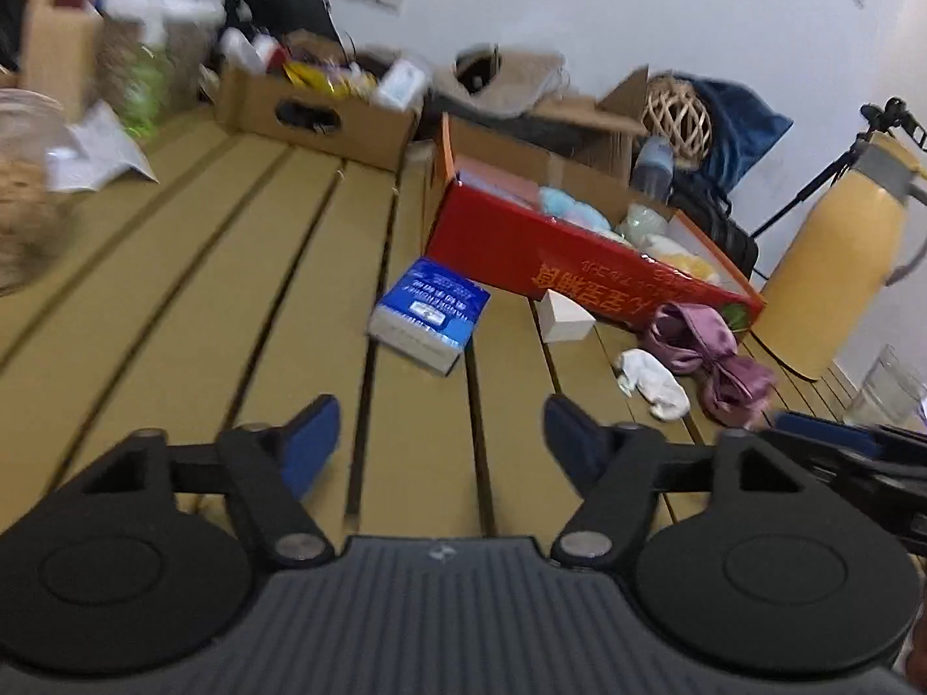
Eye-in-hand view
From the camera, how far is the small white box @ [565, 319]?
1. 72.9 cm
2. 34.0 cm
2. 34.0 cm
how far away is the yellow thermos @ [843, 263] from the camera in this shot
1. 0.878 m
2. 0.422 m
2. 0.422 m
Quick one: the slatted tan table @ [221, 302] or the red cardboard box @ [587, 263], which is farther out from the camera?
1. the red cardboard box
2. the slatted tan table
1. the red cardboard box
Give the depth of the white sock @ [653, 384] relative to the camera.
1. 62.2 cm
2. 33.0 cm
2. 33.0 cm
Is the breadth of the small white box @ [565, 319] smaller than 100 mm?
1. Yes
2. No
1. Yes
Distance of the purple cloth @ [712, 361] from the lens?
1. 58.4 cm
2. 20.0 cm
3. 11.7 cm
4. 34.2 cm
4. 34.2 cm
